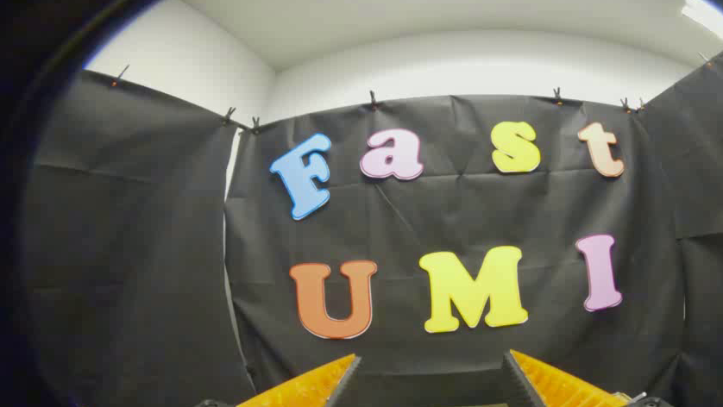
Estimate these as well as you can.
The camera is separated from the spot at pixel (424, 377) by 71.3 cm.
Checking the spot at pixel (240, 291) against the spot at pixel (376, 103), the one with less depth is the spot at pixel (240, 291).
Relative to the camera, the spot at pixel (437, 97) is deeper than the spot at pixel (296, 300) by 18.5 cm.
The scene depth at the spot at pixel (313, 362) is 80.4 cm.
Along the camera's viewing axis, the spot at pixel (565, 113) is 97.1 cm out.
